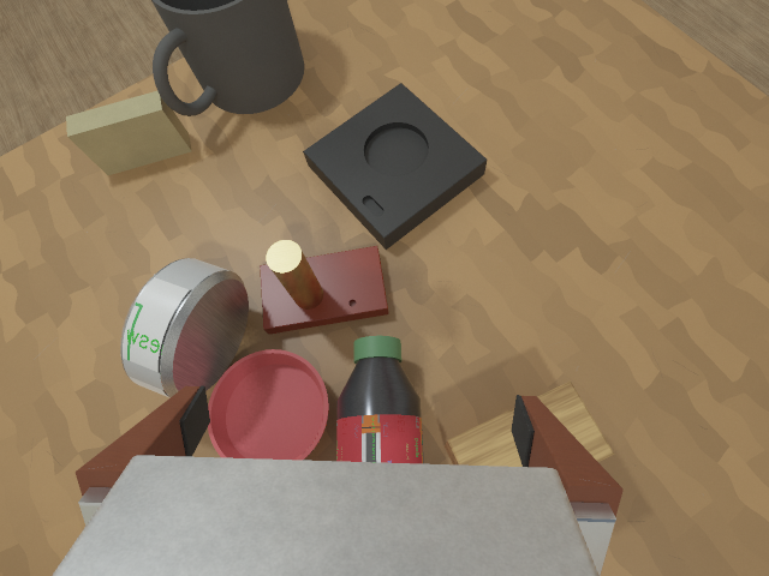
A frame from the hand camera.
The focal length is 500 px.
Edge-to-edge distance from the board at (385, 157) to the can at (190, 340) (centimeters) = 10 cm
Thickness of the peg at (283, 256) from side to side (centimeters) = 2 cm
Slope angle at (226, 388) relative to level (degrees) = 74 degrees
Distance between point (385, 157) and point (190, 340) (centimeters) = 20 cm
